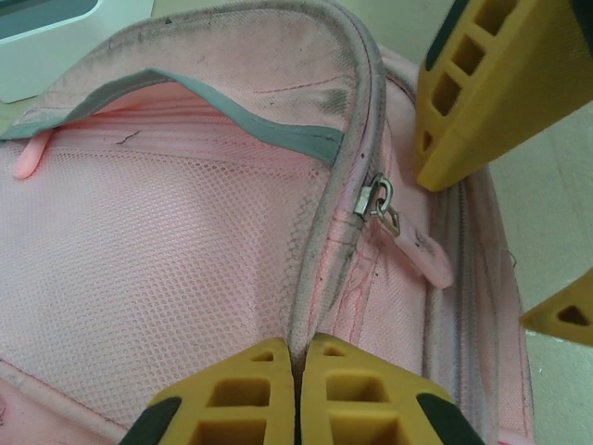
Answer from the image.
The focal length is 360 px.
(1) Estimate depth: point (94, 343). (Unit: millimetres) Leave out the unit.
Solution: 122
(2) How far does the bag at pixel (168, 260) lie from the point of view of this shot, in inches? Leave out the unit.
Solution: 5
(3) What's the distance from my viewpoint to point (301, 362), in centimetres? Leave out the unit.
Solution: 8
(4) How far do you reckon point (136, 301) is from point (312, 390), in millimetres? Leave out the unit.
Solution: 82
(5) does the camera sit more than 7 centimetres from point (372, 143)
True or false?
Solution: True
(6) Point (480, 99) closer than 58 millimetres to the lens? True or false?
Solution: False
